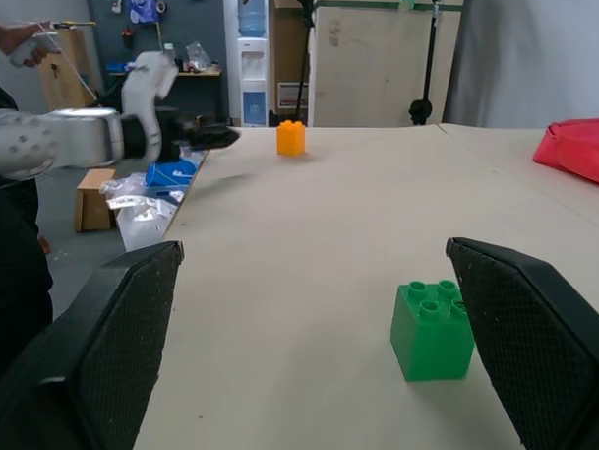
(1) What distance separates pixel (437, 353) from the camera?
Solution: I'd say 190 mm.
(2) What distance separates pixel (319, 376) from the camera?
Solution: I'd say 199 mm.
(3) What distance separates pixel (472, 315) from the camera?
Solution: I'd say 92 mm.
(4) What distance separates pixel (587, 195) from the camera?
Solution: I'd say 434 mm.
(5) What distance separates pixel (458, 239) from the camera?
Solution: I'd say 98 mm.
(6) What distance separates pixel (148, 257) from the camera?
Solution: I'd say 83 mm.
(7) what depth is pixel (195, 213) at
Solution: 379 mm, roughly.
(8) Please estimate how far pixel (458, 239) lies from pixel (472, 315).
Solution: My estimate is 19 mm.
